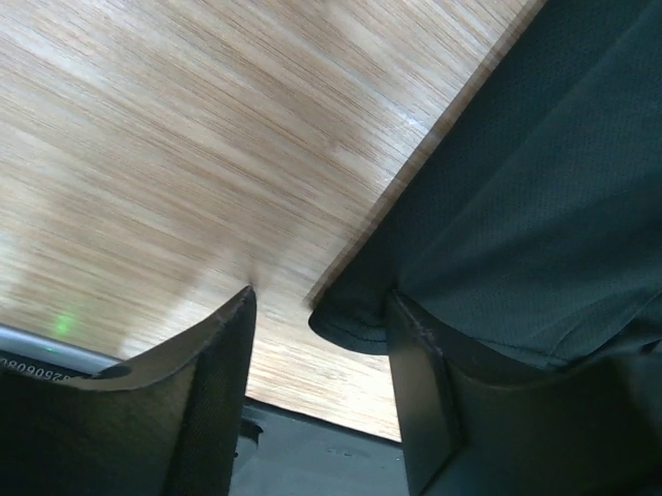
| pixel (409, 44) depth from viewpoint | 10.9 cm. |
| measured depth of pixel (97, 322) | 15.0 cm. |
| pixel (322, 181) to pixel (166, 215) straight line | 5.1 cm. |
